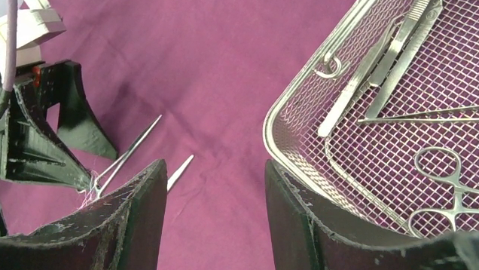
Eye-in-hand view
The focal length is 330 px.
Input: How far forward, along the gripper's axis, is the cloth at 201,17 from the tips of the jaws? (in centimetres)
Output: 26.2 centimetres
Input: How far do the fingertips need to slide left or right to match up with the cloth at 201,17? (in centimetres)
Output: Left: 2.3 centimetres
